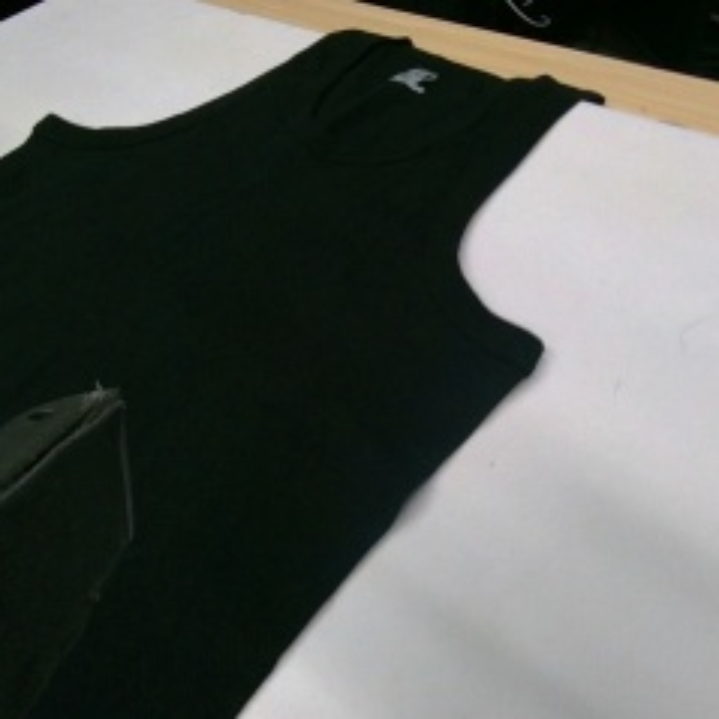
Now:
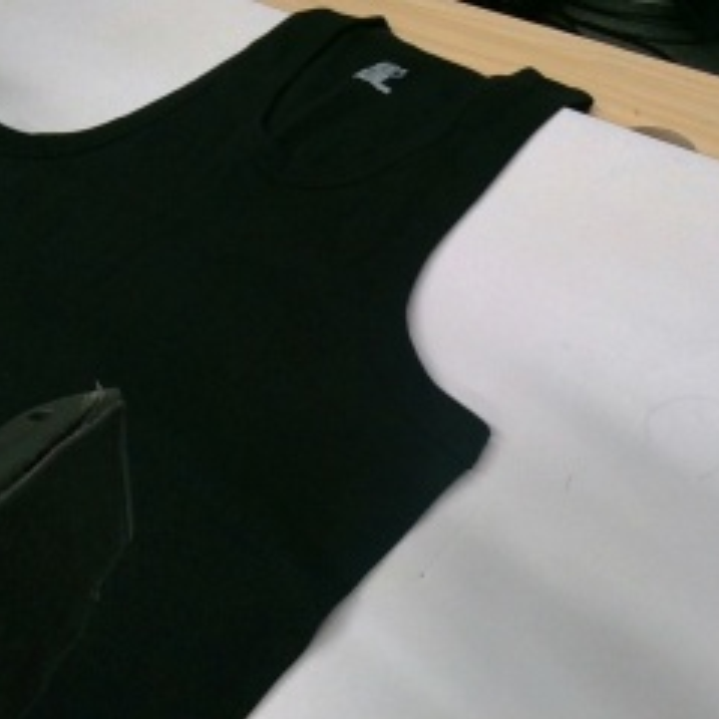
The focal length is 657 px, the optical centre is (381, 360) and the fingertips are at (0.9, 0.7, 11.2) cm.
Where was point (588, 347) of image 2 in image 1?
[624, 281]
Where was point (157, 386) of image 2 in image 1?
[231, 321]
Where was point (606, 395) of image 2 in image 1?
[644, 317]
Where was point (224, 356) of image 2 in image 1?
[292, 296]
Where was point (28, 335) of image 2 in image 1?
[106, 286]
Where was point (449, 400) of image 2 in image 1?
[504, 325]
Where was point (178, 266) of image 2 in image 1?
[243, 228]
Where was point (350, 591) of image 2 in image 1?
[430, 475]
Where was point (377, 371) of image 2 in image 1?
[436, 304]
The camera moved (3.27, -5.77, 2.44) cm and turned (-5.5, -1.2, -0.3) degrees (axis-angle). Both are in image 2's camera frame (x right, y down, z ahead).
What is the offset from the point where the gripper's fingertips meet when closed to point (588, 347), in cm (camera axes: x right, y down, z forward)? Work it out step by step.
Match in image 1: (624, 281)
Lens distortion: small
Corrected for the turn = (624, 281) rotated by (5.5, 1.2, 0.3) degrees = (645, 217)
Disparity in y = 217 - 347 = -130 px
Pixels from centre = 217 - 360 = -143 px
Depth = (focal length · move down - pixels from centre · move ahead) / disparity = (657 · (-5.77) - (-143) · 2.44) / (-130) = (-3790.89 - (-348.92)) / (-130) = -3441.97 / (-130) = 26.5 cm
Right of the camera = (x - centre x) · depth / focal length = (588 - 381) · 26.5 / 657 = 8.3 cm
Down from the camera = (y - centre y) · depth / focal length = (347 - 360) · 26.5 / 657 = -0.5 cm
Offset = (right, down, depth) - fingertips = (8.3, -0.5, 26.5) - (0.9, 0.7, 11.2) = (7.4, -1.2, 15.3) cm
Between the fingers? no
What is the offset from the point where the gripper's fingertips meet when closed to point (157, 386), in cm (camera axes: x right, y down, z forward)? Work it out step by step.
Match in image 1: (231, 321)
Lens distortion: small
Corrected for the turn = (231, 321) rotated by (5.5, 1.2, 0.3) degrees = (244, 257)
Disparity in y = 257 - 386 = -129 px
Pixels from centre = 257 - 360 = -103 px
Depth = (focal length · move down - pixels from centre · move ahead) / disparity = (657 · (-5.77) - (-103) · 2.44) / (-129) = (-3790.89 - (-251.32)) / (-129) = -3539.57 / (-129) = 27.4 cm
Right of the camera = (x - centre x) · depth / focal length = (157 - 381) · 27.4 / 657 = -9.3 cm
Down from the camera = (y - centre y) · depth / focal length = (386 - 360) · 27.4 / 657 = 1.1 cm
Offset = (right, down, depth) - fingertips = (-9.3, 1.1, 27.4) - (0.9, 0.7, 11.2) = (-10.2, 0.4, 16.2) cm
Between the fingers? no
